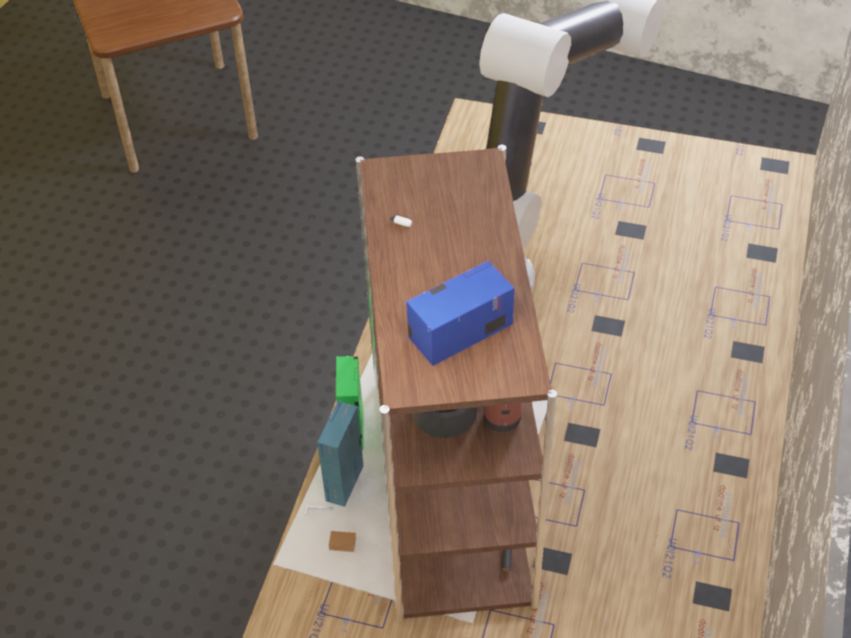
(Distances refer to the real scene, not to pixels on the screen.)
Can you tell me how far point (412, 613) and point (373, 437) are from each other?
1.180ft

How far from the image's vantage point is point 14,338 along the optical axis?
3.58 meters

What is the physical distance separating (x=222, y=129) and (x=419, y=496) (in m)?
2.38

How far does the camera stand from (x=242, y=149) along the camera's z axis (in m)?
4.07

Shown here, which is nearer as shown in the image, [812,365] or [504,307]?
[504,307]

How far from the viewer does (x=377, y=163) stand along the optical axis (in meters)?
1.97

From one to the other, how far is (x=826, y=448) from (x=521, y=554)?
2.010 ft

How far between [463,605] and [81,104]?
106.07 inches

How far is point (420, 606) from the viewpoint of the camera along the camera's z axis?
2.09 m

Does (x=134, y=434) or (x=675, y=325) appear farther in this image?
(x=134, y=434)

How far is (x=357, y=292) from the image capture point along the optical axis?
366.8 centimetres

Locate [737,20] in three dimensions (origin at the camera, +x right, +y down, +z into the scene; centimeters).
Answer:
(96.5, -92.4, 406.2)

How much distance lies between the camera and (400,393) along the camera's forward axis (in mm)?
1682

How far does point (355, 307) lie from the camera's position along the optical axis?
11.915ft

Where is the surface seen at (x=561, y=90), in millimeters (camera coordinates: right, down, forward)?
(436, -735, 4220)

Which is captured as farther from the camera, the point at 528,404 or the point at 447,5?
the point at 447,5

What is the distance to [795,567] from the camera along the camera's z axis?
1780mm
